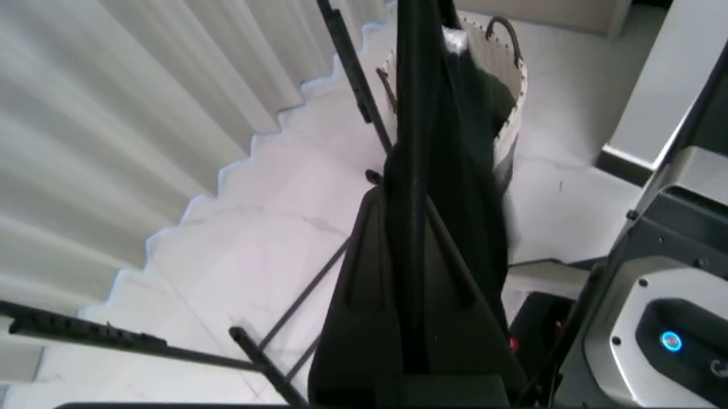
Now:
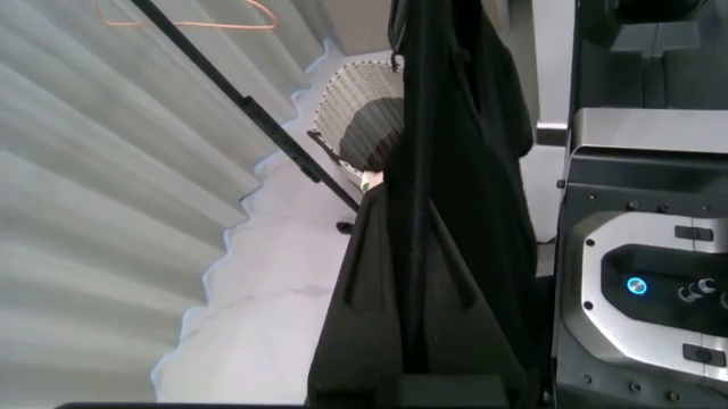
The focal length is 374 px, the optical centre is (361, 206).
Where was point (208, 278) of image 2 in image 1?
[224, 174]
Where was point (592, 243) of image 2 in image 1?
[644, 284]
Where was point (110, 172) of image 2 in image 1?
[168, 37]
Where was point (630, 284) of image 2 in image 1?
[665, 337]
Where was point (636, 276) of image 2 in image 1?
[674, 332]
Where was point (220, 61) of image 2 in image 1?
out of view
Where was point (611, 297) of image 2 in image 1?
[642, 342]
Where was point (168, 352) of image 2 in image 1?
[169, 227]
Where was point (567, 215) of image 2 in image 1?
[627, 247]
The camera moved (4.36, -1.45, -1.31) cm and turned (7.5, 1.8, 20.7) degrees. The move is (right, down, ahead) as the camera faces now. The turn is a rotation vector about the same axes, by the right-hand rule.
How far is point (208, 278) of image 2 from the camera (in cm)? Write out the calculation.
Match in image 1: (224, 174)
Lens distortion: small
Corrected for the turn = (224, 174) rotated by (-7.5, -1.8, -20.7) degrees = (216, 275)
Shift in x = 216 - 208 = 8 px, too small to triangulate
Depth ≈ 156.2 cm
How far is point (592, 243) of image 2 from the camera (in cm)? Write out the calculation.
Match in image 1: (644, 284)
Lens distortion: small
Corrected for the turn = (644, 284) rotated by (-7.5, -1.8, -20.7) degrees = (649, 229)
Shift in x = 649 - 592 = 57 px
Pixels from centre = 649 - 361 = 288 px
Depth = (focal length * move right - pixels from centre * move ahead) / shift = (374 * 4.36 - 288 * (-1.31)) / 57 = (1630.64 - (-377.28)) / 57 = 2007.92 / 57 = 35.2 cm
